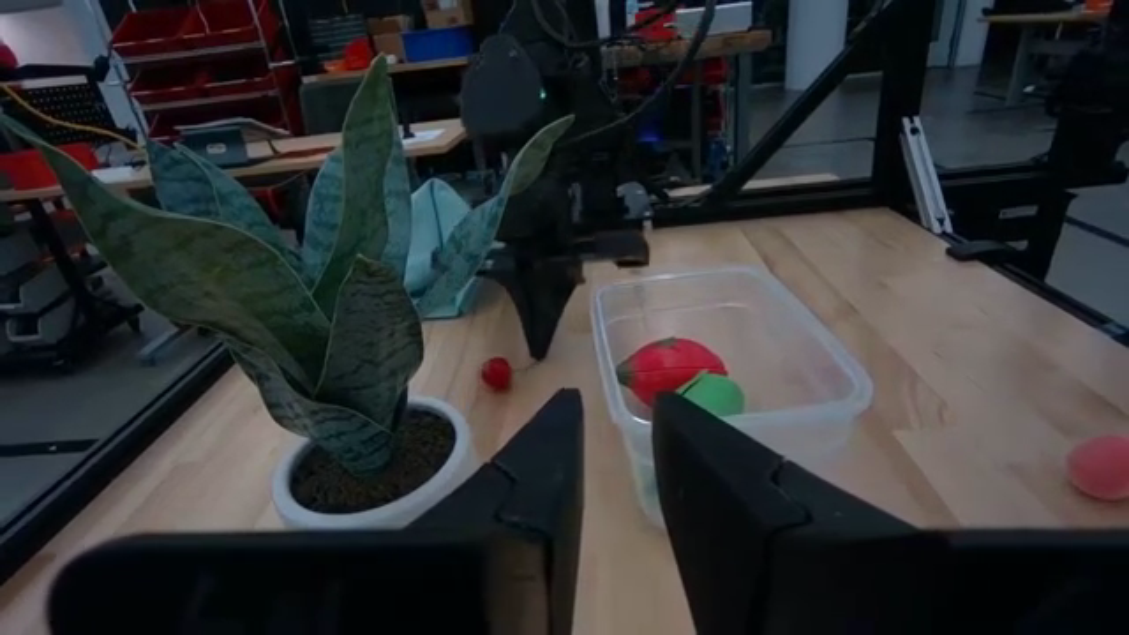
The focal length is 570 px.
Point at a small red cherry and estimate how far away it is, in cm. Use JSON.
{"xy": [496, 371], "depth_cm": 44.4}
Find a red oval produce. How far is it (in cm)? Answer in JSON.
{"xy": [667, 362], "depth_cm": 37.4}
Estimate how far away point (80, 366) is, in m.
2.326
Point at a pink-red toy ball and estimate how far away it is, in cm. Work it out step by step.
Pixel: (1099, 457)
Endpoints: (1098, 438), (1098, 498)
Size in pixels = 498 - 438 = 60 px
True size ≈ 3.1 cm
Depth = focal length × true size / size in pixels = 570 × 3.1 / 60 = 29.4 cm
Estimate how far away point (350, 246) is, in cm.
21.8
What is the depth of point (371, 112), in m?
0.194
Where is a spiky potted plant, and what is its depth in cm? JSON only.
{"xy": [311, 311], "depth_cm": 20.3}
